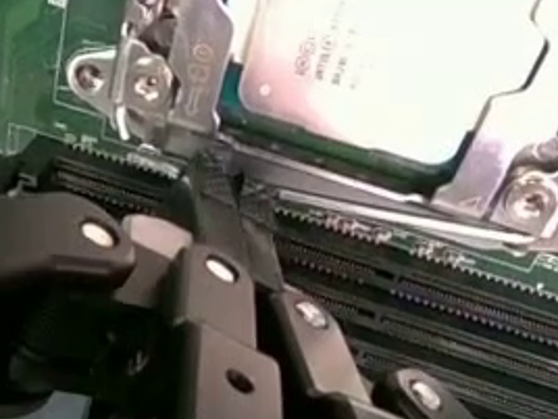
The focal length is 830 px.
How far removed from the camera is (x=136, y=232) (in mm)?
123

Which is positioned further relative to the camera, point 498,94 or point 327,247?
point 327,247

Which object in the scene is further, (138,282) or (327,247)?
(327,247)

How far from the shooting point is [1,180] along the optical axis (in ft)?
0.49

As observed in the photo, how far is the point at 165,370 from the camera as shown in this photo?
95 mm

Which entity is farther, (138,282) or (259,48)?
(259,48)

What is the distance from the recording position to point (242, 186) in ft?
0.51

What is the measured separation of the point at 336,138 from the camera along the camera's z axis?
147 millimetres

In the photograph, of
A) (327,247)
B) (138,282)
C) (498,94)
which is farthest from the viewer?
(327,247)

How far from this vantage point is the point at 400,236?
6.43 inches

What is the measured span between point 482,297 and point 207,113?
6.4 cm

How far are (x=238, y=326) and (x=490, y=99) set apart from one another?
6.1cm

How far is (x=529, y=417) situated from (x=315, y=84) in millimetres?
87

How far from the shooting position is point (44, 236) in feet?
0.34

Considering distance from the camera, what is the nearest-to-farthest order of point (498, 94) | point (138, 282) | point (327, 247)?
point (138, 282) < point (498, 94) < point (327, 247)

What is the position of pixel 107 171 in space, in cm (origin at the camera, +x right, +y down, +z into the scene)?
(-3.4, -0.7, 16.1)

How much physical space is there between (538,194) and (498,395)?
0.05 metres

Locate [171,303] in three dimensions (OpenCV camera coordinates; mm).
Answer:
(-14, 12, 106)

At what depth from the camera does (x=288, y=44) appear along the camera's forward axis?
0.14 m

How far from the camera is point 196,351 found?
0.304ft

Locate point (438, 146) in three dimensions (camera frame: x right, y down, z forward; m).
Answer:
(0.026, -0.010, 0.145)

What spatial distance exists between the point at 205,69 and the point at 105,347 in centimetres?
5.5

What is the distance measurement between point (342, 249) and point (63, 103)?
0.06 meters
